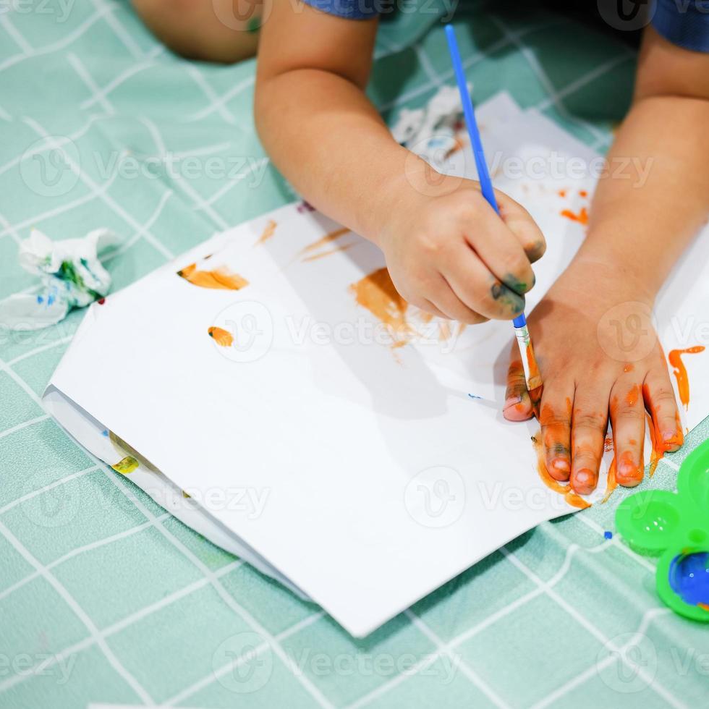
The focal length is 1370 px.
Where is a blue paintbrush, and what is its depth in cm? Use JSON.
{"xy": [489, 197], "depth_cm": 55.6}
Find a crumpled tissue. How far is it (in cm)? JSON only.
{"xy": [58, 278], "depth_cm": 66.3}
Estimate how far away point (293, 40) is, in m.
0.69
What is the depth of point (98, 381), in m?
0.61
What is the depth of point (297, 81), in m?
0.69
